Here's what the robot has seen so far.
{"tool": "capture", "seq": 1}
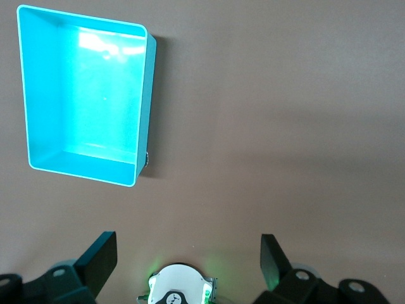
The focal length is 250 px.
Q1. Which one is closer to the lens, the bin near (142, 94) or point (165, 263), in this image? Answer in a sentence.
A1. The bin near (142, 94) is nearer.

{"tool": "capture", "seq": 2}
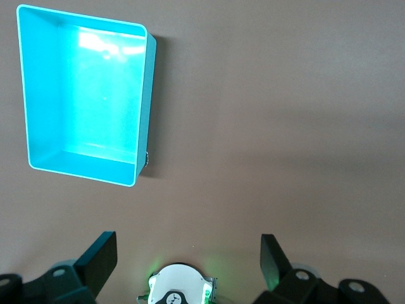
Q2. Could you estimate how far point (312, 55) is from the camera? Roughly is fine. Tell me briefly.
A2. 20 in or so.

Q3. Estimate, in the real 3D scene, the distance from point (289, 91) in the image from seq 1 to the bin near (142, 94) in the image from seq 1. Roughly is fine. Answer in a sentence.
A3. My estimate is 13 in.

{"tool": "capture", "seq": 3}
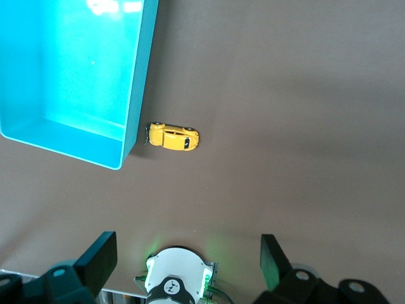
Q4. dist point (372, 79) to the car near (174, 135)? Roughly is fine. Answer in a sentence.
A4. I'd say 15 in.

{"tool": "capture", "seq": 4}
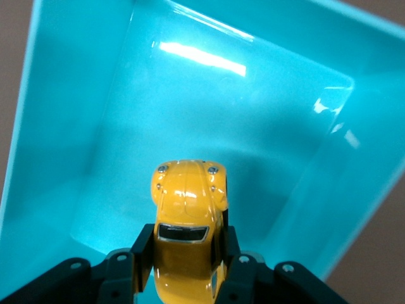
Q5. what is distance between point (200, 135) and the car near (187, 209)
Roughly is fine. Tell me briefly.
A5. Looks like 5 in.

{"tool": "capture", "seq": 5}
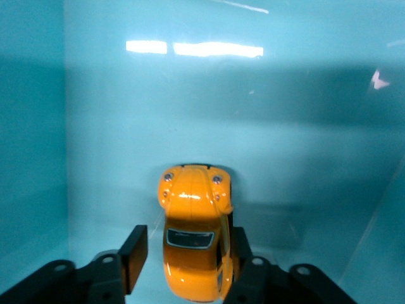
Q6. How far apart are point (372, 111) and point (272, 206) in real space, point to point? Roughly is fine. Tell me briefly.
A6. Just about 3 in.

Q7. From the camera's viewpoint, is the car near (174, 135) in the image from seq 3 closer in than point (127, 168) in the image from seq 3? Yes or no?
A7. Yes

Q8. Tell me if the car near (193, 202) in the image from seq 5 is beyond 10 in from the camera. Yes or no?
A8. No

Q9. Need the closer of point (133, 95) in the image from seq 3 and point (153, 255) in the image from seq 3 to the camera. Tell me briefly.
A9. Going with point (133, 95) in the image from seq 3.

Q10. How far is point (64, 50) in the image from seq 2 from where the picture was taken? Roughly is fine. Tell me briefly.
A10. About 22 in.

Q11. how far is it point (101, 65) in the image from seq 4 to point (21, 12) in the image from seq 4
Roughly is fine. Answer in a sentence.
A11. The distance is about 4 in.

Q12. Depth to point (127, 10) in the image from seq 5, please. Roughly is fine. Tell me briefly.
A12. Estimated at 6 in.

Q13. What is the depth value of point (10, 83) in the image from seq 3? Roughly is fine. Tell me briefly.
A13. Somewhere near 17 in.

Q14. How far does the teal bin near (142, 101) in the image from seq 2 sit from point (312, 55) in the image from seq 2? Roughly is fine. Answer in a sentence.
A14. I'd say 15 in.

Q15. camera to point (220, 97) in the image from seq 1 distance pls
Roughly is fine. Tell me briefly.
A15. Depth: 22 in.

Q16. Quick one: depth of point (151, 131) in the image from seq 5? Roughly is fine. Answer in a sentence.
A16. The camera is 7 in from point (151, 131) in the image from seq 5.

